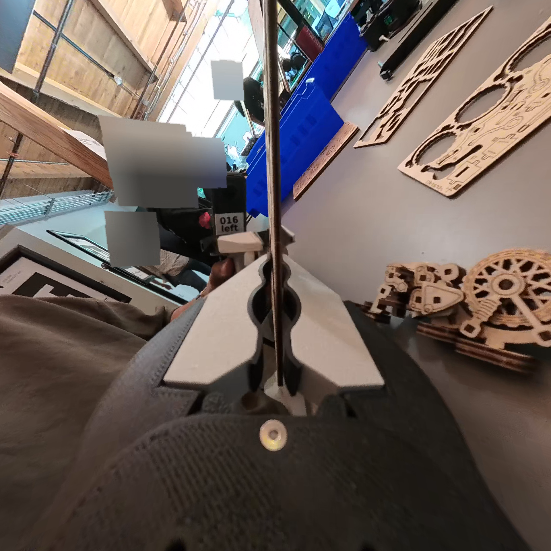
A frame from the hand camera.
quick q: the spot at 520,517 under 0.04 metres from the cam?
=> No
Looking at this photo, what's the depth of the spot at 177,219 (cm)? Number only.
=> 116.8
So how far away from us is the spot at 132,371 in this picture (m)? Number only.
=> 0.067
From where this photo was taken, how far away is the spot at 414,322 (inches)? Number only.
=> 5.7
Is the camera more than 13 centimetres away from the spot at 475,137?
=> Yes
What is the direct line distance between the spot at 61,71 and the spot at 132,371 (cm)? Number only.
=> 515.4
